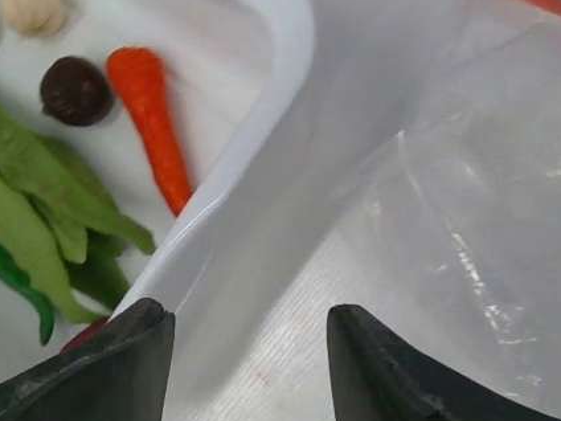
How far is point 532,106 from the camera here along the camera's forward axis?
0.362 metres

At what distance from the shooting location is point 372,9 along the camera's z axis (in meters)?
0.395

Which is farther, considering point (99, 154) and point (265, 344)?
point (99, 154)

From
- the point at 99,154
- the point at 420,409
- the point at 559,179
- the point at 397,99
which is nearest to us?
the point at 420,409

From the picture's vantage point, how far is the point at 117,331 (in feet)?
0.381

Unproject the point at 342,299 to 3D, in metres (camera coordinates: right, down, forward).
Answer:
(0.040, 0.059, 0.376)

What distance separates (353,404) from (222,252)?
0.293 metres

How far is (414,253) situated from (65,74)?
0.881 ft

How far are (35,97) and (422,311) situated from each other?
340 mm

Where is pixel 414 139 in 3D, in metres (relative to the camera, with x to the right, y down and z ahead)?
(0.087, -0.045, 0.378)

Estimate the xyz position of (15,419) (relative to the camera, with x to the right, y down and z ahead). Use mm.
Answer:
(-35, 27, 71)

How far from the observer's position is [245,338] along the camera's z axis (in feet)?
1.278

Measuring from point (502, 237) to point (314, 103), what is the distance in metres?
0.150

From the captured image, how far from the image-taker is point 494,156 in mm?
363

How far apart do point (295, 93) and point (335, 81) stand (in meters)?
0.154

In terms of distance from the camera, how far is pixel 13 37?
46.8 centimetres

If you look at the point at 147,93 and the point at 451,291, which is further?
the point at 147,93

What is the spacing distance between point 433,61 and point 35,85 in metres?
0.307

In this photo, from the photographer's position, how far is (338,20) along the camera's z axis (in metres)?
0.400

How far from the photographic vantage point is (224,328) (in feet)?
1.294

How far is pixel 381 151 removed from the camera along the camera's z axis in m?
0.382

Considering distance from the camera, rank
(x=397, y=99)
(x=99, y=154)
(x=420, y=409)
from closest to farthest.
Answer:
1. (x=420, y=409)
2. (x=397, y=99)
3. (x=99, y=154)

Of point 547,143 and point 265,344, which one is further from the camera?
point 265,344
